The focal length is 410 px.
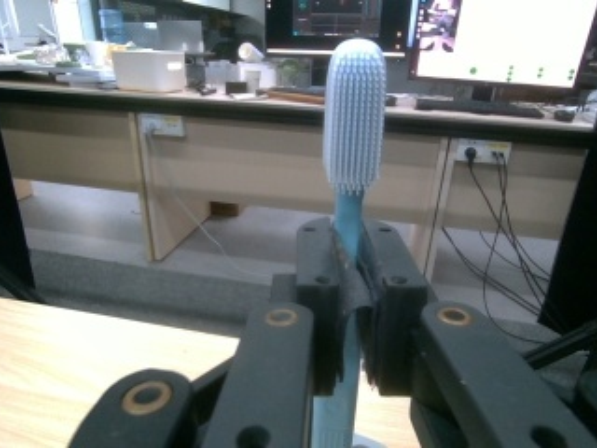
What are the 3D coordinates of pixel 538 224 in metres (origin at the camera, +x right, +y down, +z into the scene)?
(0.882, 0.003, 1.469)

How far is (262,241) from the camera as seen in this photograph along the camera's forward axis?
211.4 centimetres

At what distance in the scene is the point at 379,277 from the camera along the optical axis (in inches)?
3.10

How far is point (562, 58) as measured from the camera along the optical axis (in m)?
1.55

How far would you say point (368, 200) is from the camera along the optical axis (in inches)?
63.33

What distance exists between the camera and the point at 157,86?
1539 millimetres

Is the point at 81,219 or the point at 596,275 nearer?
the point at 596,275

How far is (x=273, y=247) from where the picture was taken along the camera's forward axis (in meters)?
2.06

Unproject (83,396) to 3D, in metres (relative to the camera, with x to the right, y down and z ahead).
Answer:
(-0.203, 0.163, 0.383)

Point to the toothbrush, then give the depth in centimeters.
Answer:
(351,120), 8.7 centimeters

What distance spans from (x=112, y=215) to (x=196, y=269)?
32.35 inches

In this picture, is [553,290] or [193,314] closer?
[553,290]

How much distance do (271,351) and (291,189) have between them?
1.60m

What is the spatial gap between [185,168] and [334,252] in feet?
5.52

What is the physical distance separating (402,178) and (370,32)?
0.66 metres

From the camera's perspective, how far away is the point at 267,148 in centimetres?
159.7

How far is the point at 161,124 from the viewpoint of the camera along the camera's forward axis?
1594 millimetres

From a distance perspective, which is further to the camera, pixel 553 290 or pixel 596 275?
pixel 553 290
